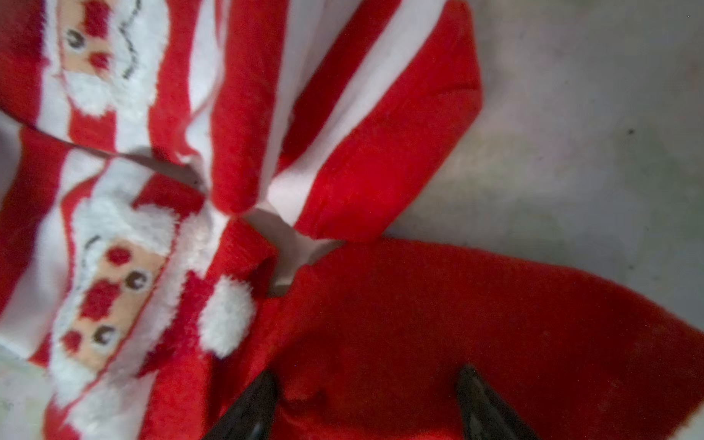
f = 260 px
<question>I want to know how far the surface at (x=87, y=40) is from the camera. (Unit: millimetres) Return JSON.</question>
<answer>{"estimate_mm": 92}</answer>
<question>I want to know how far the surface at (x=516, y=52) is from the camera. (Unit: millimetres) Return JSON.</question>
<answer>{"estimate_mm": 84}</answer>
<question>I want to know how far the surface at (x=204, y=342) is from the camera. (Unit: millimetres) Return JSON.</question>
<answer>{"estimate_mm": 84}</answer>
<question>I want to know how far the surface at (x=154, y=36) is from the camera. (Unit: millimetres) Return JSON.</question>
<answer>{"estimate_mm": 92}</answer>
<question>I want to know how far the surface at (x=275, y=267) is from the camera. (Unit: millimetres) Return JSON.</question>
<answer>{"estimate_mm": 98}</answer>
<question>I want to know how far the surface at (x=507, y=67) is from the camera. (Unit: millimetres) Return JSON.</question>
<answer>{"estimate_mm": 85}</answer>
